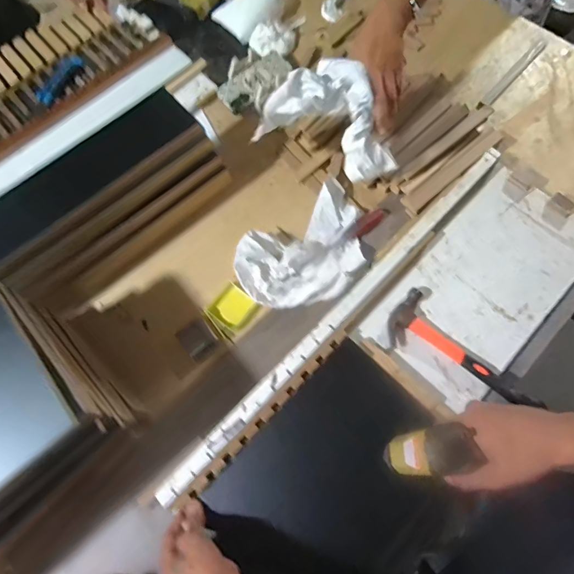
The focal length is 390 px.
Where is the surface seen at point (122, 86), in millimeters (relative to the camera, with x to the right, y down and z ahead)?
(-349, -427, 845)

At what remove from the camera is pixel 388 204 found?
711 mm

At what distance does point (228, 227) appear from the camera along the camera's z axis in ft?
2.559

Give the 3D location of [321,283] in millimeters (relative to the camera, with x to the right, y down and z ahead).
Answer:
(60, -6, 661)

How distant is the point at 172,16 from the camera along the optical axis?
3.040ft

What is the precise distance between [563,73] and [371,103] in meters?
0.524

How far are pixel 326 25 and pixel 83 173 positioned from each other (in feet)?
2.072

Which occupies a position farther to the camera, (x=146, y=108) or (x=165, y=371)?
(x=146, y=108)

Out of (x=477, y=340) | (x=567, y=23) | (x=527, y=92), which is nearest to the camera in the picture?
(x=477, y=340)

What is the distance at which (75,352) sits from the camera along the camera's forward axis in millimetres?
595

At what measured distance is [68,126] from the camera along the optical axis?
0.823m

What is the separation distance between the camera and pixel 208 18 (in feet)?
2.962

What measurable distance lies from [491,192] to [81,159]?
81.5 centimetres

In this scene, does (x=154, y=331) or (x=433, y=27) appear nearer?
(x=154, y=331)

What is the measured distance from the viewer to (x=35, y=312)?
57.0 cm

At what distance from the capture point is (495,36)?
0.800 metres

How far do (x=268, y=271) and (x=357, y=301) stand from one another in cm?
15.8

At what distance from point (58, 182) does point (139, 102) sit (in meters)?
0.237

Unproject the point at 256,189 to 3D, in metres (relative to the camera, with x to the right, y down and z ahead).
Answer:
(-0.058, -0.188, 0.759)

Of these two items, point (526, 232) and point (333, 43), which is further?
point (333, 43)

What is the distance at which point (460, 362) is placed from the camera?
592 mm

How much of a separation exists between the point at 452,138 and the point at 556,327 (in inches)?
15.20

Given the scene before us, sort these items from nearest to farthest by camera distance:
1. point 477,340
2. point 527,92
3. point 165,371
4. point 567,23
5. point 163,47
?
1. point 477,340
2. point 165,371
3. point 527,92
4. point 163,47
5. point 567,23
